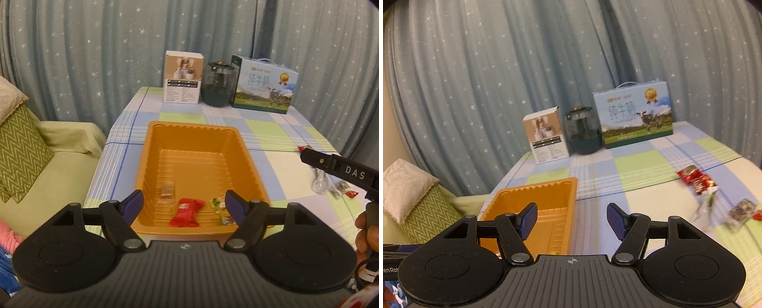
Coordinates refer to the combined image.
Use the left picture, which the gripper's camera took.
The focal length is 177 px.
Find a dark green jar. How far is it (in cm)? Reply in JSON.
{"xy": [219, 87], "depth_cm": 62.1}
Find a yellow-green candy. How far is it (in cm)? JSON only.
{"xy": [219, 204], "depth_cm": 31.0}
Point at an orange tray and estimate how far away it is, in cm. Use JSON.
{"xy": [197, 135], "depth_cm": 41.8}
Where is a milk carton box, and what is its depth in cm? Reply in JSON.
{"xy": [263, 87], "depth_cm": 62.6}
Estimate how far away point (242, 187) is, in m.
0.328
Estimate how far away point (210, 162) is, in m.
0.414
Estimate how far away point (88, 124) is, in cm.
81.2
